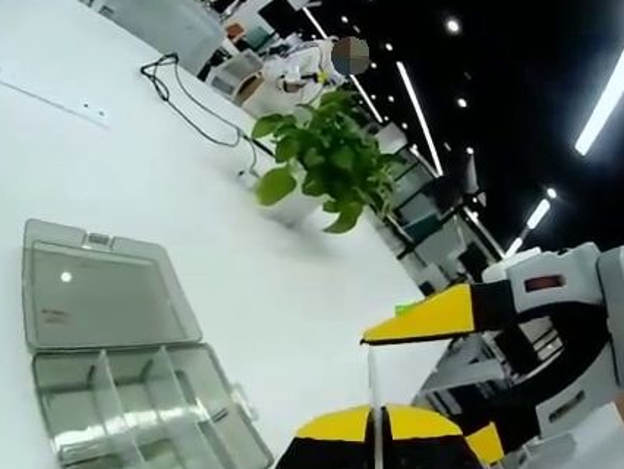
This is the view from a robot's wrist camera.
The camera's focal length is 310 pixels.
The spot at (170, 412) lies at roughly 20.6 centimetres from the camera.
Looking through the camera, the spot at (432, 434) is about 7.4 centimetres away.
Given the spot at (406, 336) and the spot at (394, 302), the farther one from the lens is the spot at (394, 302).
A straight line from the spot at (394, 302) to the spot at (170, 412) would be 92.7 centimetres long.
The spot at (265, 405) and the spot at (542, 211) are 495.0 centimetres apart.
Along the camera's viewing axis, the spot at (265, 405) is 29.4 centimetres out.
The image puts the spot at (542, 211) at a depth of 373.6 centimetres.
